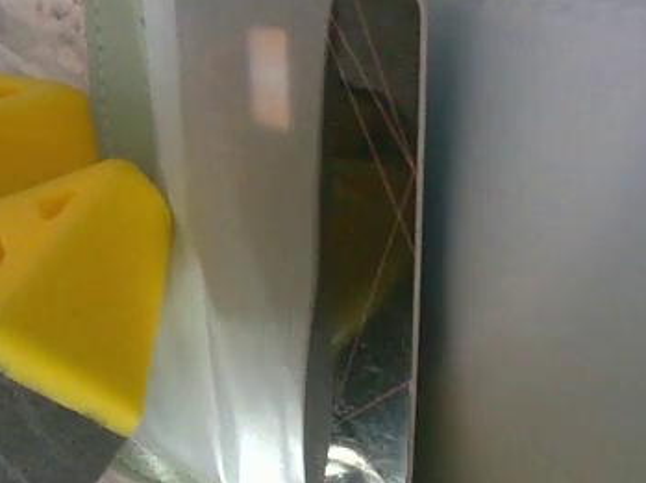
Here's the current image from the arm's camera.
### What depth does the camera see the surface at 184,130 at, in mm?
114

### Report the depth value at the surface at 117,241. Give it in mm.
115

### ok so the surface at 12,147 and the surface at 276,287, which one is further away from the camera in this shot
surface at 12,147

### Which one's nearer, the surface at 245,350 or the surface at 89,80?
surface at 245,350

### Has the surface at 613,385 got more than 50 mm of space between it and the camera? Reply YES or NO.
YES

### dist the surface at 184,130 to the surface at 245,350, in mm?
35

